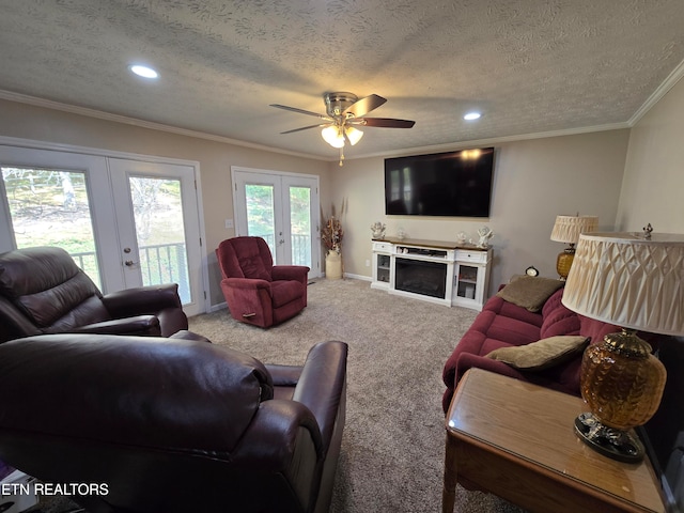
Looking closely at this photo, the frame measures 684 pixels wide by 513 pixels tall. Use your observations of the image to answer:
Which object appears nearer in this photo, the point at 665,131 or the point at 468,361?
the point at 468,361

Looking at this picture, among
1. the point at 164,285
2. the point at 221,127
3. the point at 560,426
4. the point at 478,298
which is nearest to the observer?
the point at 560,426

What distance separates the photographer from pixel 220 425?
0.59 meters

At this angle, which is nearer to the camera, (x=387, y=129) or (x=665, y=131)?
(x=665, y=131)

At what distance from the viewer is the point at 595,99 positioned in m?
2.37

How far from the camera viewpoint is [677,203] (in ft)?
5.64

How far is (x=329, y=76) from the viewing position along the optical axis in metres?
1.92

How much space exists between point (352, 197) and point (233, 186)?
2.25 meters

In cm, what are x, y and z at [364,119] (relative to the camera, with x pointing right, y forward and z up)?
(19, 227, 114)

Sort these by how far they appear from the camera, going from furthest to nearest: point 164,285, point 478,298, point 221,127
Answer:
point 478,298
point 221,127
point 164,285

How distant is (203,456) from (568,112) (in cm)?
379

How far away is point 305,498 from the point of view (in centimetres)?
73

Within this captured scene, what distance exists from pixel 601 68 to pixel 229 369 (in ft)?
9.02

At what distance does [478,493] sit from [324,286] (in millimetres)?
3745

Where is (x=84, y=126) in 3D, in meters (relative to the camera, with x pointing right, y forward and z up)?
(-2.49, 2.65, 1.26)

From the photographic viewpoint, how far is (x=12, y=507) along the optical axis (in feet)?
3.68

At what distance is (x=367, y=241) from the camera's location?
5.31m

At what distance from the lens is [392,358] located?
2.63 metres

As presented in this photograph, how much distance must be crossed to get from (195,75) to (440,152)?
11.2 ft

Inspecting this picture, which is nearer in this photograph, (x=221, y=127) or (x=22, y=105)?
(x=22, y=105)

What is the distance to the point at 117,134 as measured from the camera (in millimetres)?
2859

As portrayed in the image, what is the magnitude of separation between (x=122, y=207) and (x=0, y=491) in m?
2.55

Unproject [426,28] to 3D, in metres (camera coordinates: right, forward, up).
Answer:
(0.44, 1.41, 1.18)
